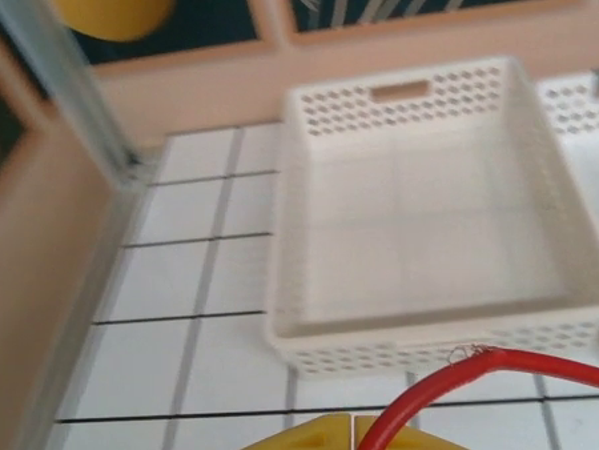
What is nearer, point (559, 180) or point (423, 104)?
point (559, 180)

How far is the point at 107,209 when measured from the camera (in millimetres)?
696

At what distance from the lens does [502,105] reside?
0.579 metres

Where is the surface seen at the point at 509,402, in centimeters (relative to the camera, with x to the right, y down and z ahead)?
(16.1, 13.6, 38.5)

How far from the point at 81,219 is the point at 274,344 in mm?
385

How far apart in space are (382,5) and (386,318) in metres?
0.349

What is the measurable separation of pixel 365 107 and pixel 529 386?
1.148ft

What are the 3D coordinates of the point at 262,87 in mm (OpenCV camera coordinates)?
(-45, -171, 670)

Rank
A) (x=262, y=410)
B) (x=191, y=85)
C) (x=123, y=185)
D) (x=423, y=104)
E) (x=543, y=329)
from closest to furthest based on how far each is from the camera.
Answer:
(x=543, y=329)
(x=262, y=410)
(x=423, y=104)
(x=191, y=85)
(x=123, y=185)

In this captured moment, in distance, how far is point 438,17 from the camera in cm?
58.9

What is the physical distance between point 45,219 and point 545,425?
536mm

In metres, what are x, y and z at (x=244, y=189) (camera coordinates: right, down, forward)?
(-0.063, -0.040, 0.623)

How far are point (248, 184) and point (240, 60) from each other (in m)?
0.151

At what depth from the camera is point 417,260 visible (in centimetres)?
49.4

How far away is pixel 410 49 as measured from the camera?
0.618 metres

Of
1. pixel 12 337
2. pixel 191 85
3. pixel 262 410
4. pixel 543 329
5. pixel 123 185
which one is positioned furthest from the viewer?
pixel 123 185

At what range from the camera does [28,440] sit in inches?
18.11

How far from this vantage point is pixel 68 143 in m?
0.665

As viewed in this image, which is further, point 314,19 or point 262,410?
point 314,19

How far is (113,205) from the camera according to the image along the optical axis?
699mm

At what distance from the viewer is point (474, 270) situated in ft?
1.543

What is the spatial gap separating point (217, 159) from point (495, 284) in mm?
378

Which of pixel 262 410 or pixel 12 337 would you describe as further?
pixel 12 337
